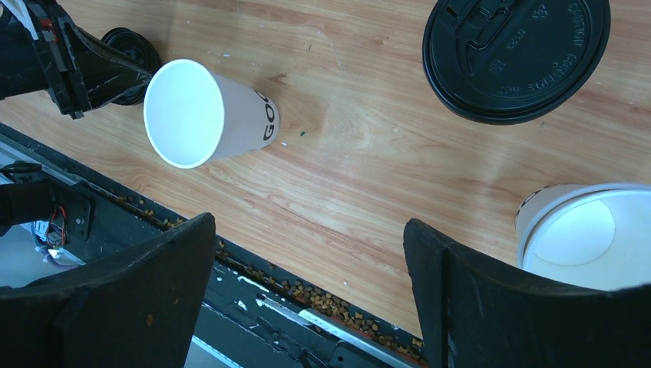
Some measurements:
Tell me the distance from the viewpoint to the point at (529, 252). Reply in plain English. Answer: Depth: 17.2 cm.
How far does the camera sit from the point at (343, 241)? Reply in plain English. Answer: The depth is 34.8 cm.
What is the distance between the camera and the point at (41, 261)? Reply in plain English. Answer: The camera is 56.2 cm from the point at (41, 261).
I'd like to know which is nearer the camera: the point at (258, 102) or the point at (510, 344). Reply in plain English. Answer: Should be the point at (510, 344).
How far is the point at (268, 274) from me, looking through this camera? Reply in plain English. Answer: Somewhere near 41.4 cm.
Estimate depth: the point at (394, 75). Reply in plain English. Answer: About 30.8 cm.
